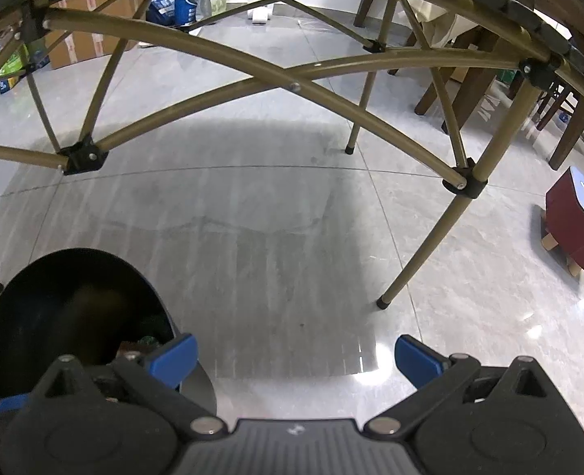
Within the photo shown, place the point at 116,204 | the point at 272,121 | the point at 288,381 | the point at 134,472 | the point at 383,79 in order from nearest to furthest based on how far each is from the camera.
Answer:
the point at 134,472 < the point at 288,381 < the point at 116,204 < the point at 272,121 < the point at 383,79

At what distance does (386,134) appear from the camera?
23.4cm

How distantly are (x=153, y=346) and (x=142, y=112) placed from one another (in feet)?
2.469

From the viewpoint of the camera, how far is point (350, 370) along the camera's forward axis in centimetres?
46.4

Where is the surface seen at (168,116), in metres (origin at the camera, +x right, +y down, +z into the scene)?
(-0.103, -0.103, 0.225)

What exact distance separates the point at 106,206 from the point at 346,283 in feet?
1.797

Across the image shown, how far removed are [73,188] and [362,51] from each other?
1.451 meters

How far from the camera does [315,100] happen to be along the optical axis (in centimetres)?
20.9

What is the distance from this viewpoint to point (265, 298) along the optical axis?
0.522 m

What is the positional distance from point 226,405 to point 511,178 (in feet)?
3.690

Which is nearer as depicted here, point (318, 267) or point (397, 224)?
point (318, 267)

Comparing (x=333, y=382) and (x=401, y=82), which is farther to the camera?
(x=401, y=82)

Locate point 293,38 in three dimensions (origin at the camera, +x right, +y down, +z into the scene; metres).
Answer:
(0.001, -1.059, 1.355)

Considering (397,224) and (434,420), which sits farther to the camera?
(397,224)

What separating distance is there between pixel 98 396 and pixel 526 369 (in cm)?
12.0

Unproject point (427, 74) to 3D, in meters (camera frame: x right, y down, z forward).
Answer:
(0.689, -0.860, 1.298)

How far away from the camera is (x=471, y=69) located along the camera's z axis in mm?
759

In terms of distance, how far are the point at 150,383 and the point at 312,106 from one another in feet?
3.138

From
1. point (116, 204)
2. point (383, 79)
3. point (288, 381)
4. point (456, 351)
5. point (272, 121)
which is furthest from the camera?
point (383, 79)

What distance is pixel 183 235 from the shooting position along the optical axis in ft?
1.889

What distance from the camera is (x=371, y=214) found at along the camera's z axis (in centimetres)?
66.6

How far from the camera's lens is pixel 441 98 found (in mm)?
321

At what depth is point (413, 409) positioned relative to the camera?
2.23 inches
